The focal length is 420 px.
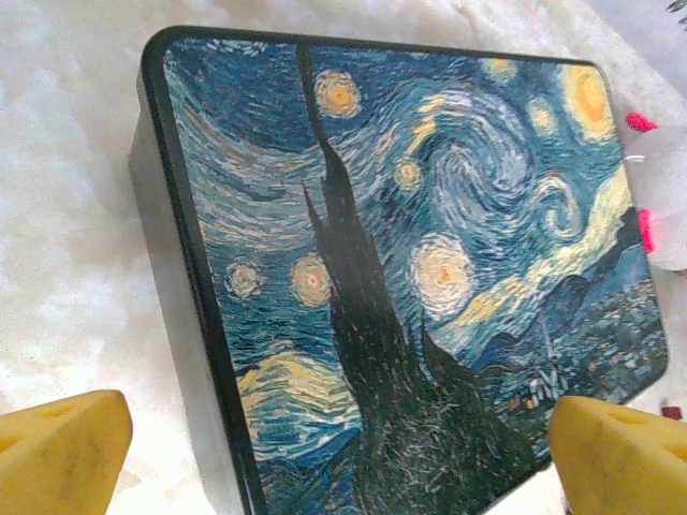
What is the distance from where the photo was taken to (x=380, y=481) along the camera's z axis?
0.438 ft

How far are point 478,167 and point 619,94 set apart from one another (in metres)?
0.355

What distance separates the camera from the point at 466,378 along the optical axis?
15.7 centimetres

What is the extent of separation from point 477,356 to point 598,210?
0.376ft

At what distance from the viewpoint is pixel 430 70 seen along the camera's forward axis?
0.165 metres

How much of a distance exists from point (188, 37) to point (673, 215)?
0.367m

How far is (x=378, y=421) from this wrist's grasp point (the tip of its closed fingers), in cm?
4.7

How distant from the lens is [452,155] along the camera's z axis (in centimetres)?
16.5

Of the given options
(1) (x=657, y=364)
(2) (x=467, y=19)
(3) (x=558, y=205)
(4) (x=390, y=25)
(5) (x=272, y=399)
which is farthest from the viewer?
(2) (x=467, y=19)

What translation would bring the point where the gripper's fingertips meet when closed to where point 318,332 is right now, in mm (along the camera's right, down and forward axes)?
(-6, -13, 35)

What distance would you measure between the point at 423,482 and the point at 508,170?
129 millimetres

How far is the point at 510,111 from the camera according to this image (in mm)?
187

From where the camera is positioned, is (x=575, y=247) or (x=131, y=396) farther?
(x=575, y=247)

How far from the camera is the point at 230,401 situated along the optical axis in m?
0.114

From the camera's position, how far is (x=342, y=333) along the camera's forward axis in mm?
133

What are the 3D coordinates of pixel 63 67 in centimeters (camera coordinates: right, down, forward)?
(-11.5, -8.2, 17.7)

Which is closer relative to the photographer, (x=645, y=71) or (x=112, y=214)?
(x=112, y=214)

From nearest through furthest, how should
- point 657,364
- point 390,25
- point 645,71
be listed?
point 657,364
point 390,25
point 645,71

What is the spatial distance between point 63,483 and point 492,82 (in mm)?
198

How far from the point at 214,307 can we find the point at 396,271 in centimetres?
6.3

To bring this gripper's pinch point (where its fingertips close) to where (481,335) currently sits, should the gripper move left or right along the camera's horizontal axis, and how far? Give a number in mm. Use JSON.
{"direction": "right", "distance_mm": 55}

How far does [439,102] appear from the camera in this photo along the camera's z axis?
16.5 cm

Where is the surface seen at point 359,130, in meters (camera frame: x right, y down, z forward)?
(0.008, -0.045, 0.145)

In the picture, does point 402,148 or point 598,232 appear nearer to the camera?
point 402,148

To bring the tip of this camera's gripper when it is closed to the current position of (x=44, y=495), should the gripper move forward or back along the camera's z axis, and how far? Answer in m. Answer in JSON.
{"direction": "back", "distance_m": 0.025}

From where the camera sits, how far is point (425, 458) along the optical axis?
143mm

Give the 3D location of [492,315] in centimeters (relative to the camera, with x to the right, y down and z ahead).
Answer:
(6.2, 2.2, 16.7)
